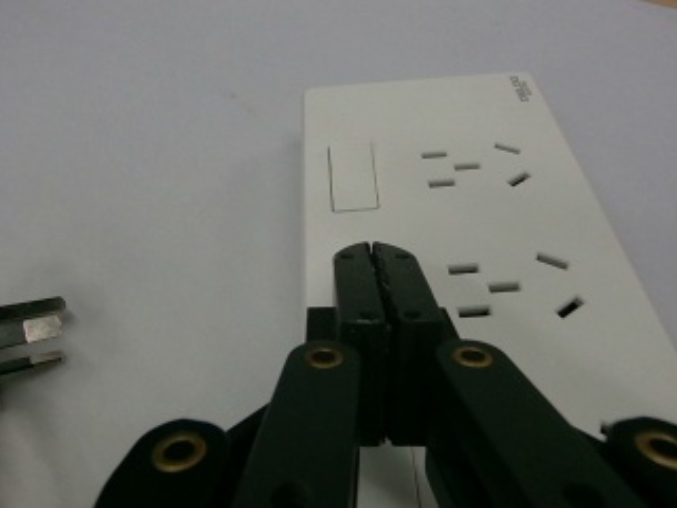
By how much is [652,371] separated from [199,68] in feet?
0.730

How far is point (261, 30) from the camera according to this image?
0.809ft

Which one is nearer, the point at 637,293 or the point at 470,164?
the point at 637,293

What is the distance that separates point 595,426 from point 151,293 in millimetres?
129

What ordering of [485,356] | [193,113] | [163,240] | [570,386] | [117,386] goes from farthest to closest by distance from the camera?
[193,113]
[163,240]
[117,386]
[570,386]
[485,356]

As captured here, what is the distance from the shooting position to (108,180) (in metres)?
0.184

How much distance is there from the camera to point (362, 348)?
0.075 metres

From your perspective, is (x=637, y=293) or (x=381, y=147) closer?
(x=637, y=293)

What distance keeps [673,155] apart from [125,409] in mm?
209

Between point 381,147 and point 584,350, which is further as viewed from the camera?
point 381,147

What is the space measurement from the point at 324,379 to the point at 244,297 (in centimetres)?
8.8

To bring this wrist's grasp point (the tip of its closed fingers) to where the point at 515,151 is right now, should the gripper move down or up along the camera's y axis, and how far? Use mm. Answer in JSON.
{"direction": "up", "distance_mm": 39}

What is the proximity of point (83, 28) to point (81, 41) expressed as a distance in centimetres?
1.5

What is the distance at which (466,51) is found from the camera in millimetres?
223

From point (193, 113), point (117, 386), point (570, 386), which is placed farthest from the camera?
point (193, 113)

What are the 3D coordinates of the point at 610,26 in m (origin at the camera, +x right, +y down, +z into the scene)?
(0.136, -0.114, 0.230)

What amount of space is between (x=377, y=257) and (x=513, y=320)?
0.040 metres

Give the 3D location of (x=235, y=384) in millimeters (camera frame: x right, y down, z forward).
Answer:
(-29, 37, 131)

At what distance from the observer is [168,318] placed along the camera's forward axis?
0.474ft

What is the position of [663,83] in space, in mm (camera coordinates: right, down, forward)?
(141, -74, 201)

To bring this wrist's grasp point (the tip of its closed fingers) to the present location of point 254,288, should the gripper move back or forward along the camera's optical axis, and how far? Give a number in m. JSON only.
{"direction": "forward", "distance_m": 0.037}

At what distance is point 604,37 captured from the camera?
0.736ft

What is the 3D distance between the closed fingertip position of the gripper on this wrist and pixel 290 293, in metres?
0.042

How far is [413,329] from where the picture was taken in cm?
7.3

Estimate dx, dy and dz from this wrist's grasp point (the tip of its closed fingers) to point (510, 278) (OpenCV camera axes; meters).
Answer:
(0.037, 0.000, 0.005)

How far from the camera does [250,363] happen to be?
134mm

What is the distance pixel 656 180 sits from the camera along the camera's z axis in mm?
168
